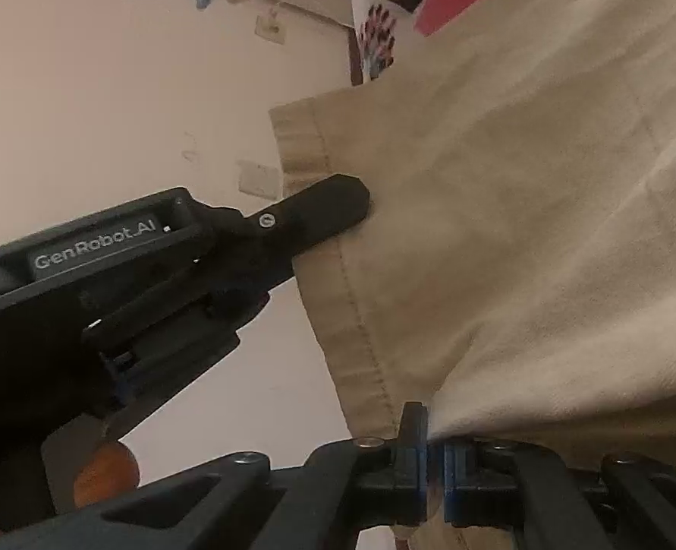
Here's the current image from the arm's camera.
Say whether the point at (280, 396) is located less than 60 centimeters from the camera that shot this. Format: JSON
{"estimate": false}
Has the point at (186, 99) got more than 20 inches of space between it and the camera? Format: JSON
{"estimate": true}
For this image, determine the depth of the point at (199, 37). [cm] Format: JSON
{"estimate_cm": 122.9}
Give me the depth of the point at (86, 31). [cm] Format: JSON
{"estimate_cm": 109.1}
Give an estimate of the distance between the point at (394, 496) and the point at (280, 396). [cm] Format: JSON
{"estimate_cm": 97.2}
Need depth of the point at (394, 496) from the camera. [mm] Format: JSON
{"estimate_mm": 90}
